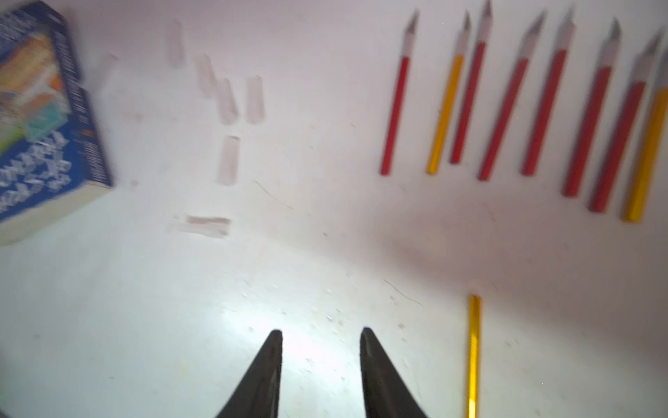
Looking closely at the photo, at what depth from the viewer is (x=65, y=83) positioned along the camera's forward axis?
0.746ft

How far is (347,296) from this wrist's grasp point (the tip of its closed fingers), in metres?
0.10

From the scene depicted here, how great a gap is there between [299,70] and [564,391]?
0.31 metres

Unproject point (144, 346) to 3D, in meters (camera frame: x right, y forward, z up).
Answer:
(-0.159, 0.209, -0.115)

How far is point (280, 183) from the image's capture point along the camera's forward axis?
8.14 inches

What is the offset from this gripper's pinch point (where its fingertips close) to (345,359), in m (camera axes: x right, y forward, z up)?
(0.018, 0.091, -0.061)

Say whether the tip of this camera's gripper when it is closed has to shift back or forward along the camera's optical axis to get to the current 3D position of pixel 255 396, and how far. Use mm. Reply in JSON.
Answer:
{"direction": "back", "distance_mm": 33}

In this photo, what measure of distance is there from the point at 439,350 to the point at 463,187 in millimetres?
119

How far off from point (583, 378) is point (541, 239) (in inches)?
3.63

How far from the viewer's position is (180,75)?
23.0 centimetres

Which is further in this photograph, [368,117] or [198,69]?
[198,69]

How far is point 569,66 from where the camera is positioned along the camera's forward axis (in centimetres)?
18.4

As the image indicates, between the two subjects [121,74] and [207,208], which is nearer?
[207,208]

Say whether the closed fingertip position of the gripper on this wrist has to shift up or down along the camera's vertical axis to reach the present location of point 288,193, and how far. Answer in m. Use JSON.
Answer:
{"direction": "up", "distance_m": 0.063}

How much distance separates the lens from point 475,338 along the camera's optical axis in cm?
17.4

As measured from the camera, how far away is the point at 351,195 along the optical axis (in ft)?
0.65

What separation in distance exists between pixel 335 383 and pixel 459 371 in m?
0.09

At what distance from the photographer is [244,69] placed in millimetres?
222

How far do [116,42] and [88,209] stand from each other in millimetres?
164

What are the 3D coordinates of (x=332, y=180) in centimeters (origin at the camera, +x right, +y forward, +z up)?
(0.8, 20.1, 2.2)

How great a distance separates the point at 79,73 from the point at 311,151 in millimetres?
264

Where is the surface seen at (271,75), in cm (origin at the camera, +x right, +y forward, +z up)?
(-4.8, 21.8, 11.6)

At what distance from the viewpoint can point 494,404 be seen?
0.17 m

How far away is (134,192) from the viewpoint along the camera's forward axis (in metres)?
0.23

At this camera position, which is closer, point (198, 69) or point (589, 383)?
point (589, 383)
